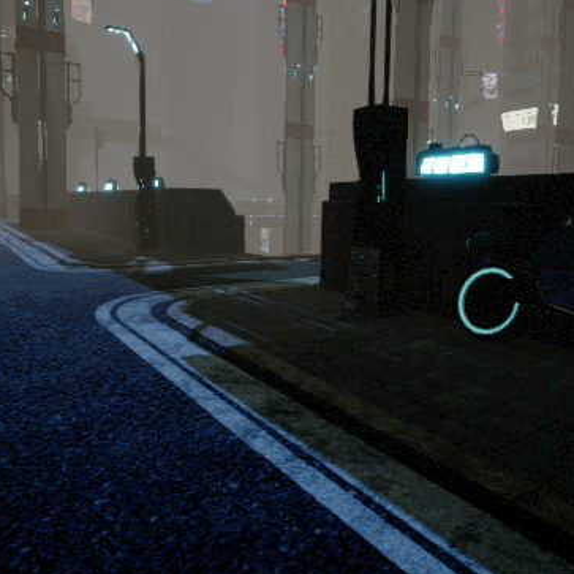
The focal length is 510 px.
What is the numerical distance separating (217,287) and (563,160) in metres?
32.6

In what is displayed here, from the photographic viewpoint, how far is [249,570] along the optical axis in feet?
7.67

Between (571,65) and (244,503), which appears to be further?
(571,65)

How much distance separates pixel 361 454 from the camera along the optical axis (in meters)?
3.35

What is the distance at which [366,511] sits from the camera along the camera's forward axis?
274 centimetres

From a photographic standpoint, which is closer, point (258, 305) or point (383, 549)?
point (383, 549)

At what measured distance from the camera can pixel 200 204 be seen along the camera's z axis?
49.7 ft

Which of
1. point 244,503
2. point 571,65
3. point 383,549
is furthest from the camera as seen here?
point 571,65

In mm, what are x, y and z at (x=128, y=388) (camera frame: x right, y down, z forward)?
(-1328, 840, 4488)

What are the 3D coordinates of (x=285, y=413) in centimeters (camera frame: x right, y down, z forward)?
(0, 94, 396)

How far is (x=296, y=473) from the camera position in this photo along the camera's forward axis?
3113 millimetres

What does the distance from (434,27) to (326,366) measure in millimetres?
84662

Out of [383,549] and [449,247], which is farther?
[449,247]

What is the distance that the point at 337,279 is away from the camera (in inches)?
360

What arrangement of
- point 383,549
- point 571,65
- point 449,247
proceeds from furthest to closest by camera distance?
1. point 571,65
2. point 449,247
3. point 383,549

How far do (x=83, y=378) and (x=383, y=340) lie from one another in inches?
127

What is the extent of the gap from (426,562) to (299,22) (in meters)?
35.9

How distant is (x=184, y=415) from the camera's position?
3.94 meters

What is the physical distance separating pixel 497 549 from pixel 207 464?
65.7 inches

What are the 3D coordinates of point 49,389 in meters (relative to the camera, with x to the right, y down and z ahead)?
(-1.97, 0.84, 4.45)

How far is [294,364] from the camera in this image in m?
5.12

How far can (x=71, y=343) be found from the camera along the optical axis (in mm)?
5814

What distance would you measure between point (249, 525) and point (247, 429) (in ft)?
3.53
